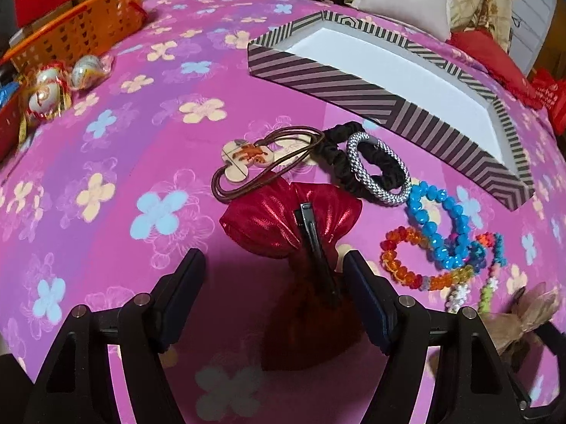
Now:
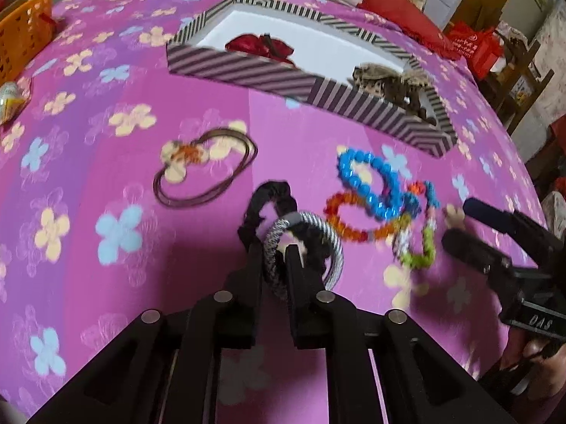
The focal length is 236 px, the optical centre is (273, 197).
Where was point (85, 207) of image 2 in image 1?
[134, 181]
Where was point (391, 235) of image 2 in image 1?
[447, 287]
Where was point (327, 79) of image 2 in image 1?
[407, 103]
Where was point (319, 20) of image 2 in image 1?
[406, 47]
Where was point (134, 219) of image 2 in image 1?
[177, 203]
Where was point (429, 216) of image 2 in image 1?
[492, 275]
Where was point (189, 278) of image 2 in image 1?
[212, 277]
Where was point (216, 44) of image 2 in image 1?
[301, 54]
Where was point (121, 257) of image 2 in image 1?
[152, 236]
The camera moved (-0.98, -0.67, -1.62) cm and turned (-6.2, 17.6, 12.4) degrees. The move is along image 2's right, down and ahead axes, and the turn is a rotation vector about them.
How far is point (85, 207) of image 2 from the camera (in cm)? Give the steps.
In image 1: (134, 181)
Lens distortion: too large to triangulate
Estimated depth ≈ 12.7 cm
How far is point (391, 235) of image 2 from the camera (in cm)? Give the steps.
In image 1: (447, 287)
Lens distortion: too large to triangulate
Estimated depth ≈ 16.9 cm
